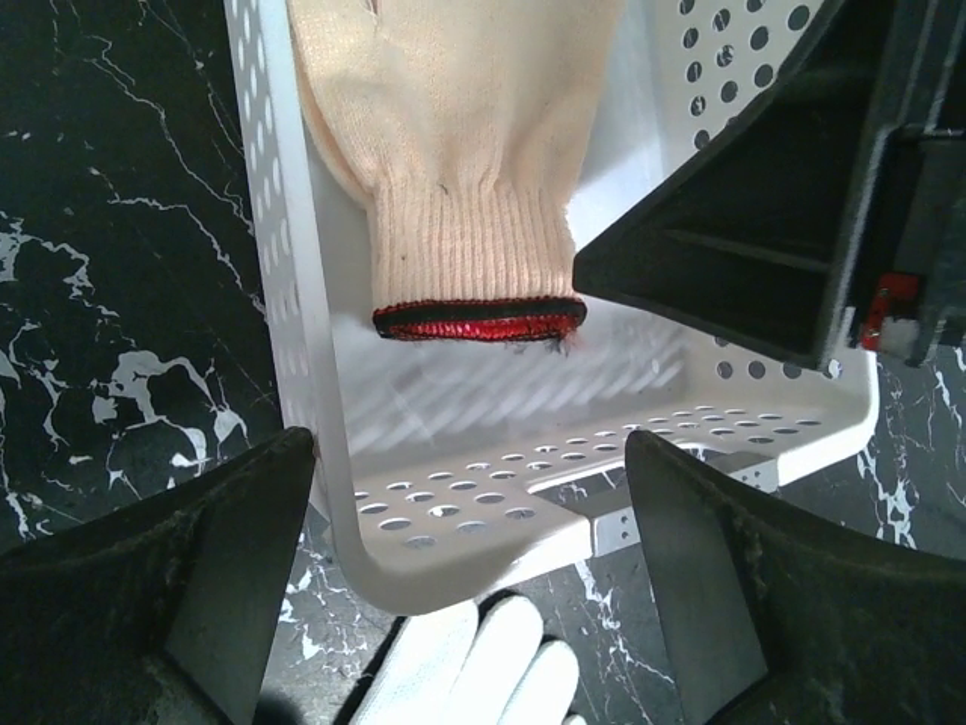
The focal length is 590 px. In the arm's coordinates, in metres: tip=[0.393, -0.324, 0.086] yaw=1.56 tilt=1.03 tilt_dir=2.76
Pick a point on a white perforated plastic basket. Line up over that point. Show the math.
White perforated plastic basket: at (441, 434)
Going straight down, the gripper lands at: (371, 430)
Gap right in the image: about 0.027 m
Gap up in the image: about -0.002 m
Image right, in the arm's axes = (cos(yaw), sin(yaw)) = (cos(1.56), sin(1.56)) = (0.011, 1.000)
Image up, in the arm's axes = (-sin(yaw), cos(yaw)) = (-1.000, 0.011)
Move = gap right * image right + gap up * image up = 0.027 * (0.011, 1.000) + (-0.002) * (-1.000, 0.011) = (0.002, 0.027) m
Target = tip + move = (0.393, -0.324) + (0.002, 0.027) = (0.395, -0.297) m
Length of the move = sqrt(0.002^2 + 0.027^2) = 0.027 m
Lined up before the move (within 0.02 m)? 0.027 >= 0.02, so no
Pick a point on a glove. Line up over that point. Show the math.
Glove: at (447, 672)
Going straight down, the gripper lands at: (371, 430)
Gap right in the image: about 0.030 m
Gap up in the image: about -0.090 m
Image right, in the arm's axes = (cos(yaw), sin(yaw)) = (cos(1.56), sin(1.56)) = (0.011, 1.000)
Image up, in the arm's axes = (-sin(yaw), cos(yaw)) = (-1.000, 0.011)
Move = gap right * image right + gap up * image up = 0.030 * (0.011, 1.000) + (-0.090) * (-1.000, 0.011) = (0.090, 0.029) m
Target = tip + move = (0.393, -0.324) + (0.090, 0.029) = (0.483, -0.295) m
Length of the move = sqrt(0.090^2 + 0.029^2) = 0.095 m
Lined up before the move (within 0.02 m)? 0.095 >= 0.02, so no
